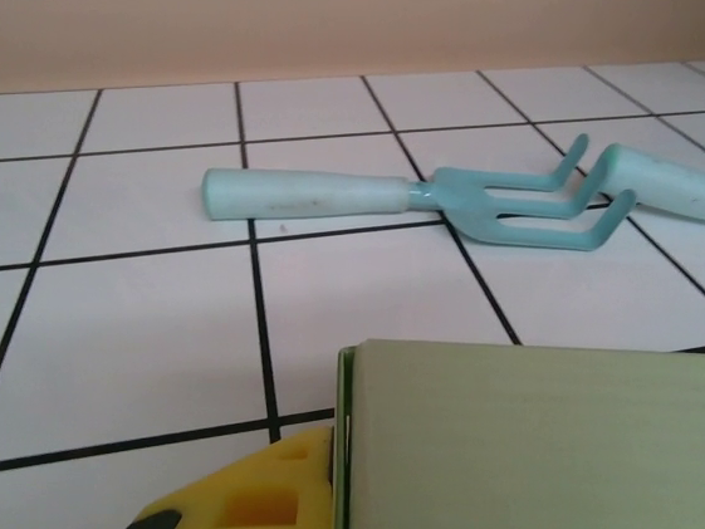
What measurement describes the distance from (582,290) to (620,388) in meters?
0.163

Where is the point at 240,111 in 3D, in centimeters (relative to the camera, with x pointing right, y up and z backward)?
(-7.8, 10.7, -34.9)

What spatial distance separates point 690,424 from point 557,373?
0.72 inches

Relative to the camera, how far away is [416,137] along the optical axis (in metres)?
0.328

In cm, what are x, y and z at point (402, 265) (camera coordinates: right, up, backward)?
(2.3, -0.1, -23.3)

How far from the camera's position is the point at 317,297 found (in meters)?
0.216

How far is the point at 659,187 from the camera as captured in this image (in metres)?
0.252

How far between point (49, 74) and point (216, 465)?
0.361 meters

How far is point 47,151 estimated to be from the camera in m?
0.298

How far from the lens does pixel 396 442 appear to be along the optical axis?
0.216ft

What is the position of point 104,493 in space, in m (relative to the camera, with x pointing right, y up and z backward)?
(-0.076, -0.070, -0.149)

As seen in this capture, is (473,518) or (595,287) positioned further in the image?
(595,287)

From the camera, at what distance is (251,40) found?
400 millimetres

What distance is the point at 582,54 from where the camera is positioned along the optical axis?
0.462 metres

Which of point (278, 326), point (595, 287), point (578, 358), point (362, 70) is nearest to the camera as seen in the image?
point (578, 358)

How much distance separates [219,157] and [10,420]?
0.182 metres

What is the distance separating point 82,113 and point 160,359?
233 mm

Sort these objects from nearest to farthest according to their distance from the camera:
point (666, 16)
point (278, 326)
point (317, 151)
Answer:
point (278, 326) → point (317, 151) → point (666, 16)

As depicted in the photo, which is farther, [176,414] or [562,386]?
[176,414]

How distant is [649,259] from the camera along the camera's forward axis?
0.244 metres

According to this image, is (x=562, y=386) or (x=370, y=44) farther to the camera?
(x=370, y=44)

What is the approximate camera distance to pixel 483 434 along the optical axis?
0.067m

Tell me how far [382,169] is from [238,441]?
0.185 meters
